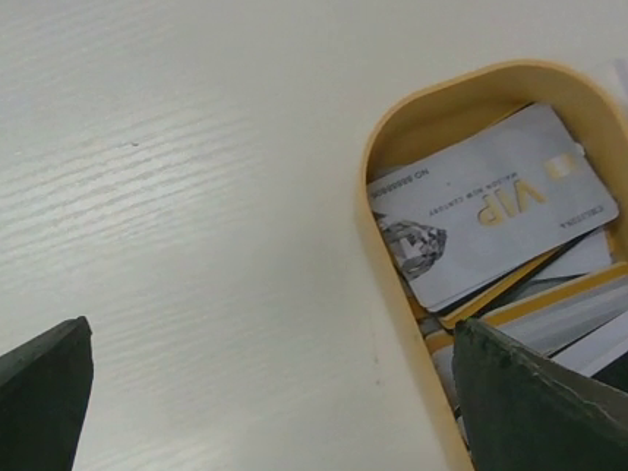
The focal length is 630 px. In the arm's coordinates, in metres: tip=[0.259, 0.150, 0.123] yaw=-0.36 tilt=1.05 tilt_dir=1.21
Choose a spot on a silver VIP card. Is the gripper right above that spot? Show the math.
Silver VIP card: at (505, 195)
Spot straight below the gripper: (272, 344)
Offset right in the picture ~ 0.091 m
Offset up in the picture ~ 0.058 m
Picture right, in the arm's axes = (cos(yaw), sin(yaw)) = (cos(-0.36), sin(-0.36)) = (0.936, -0.352)
Picture up, in the arm's axes = (-sin(yaw), cos(yaw)) = (0.352, 0.936)
Move = offset right * picture right + offset up * picture up = 0.091 * (0.936, -0.352) + 0.058 * (0.352, 0.936) = (0.106, 0.022) m
Target = tip + move = (0.259, 0.150) + (0.106, 0.022) = (0.365, 0.172) m
Length of the move = sqrt(0.106**2 + 0.022**2) = 0.108 m
Lined up (within 0.02 m)? 0.108 >= 0.02, so no
